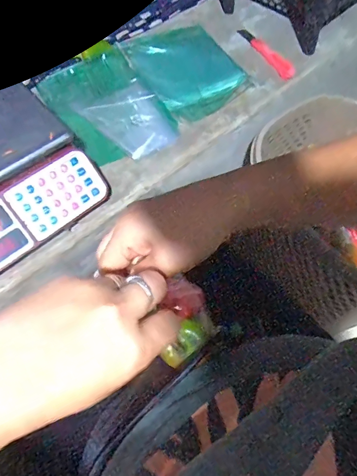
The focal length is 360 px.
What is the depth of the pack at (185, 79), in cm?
74.9
